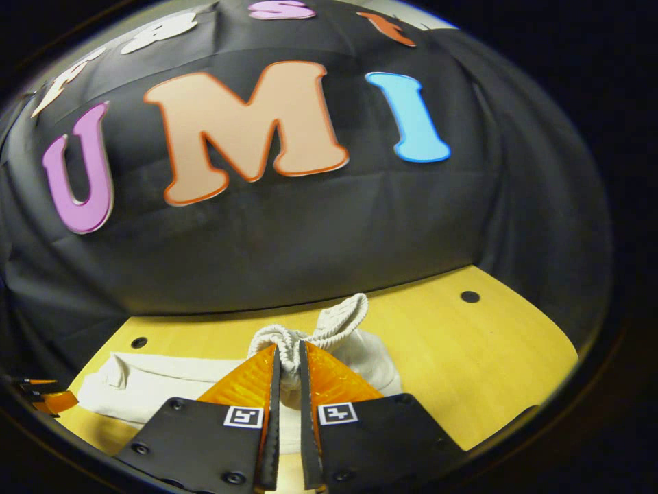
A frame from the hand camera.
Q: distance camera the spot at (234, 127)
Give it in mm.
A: Approx. 303 mm.
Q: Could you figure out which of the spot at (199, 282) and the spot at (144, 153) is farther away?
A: The spot at (199, 282).
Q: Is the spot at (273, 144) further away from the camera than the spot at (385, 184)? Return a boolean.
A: False
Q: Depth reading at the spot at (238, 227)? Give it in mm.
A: Approx. 401 mm.
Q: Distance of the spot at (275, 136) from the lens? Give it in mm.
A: Approx. 334 mm.
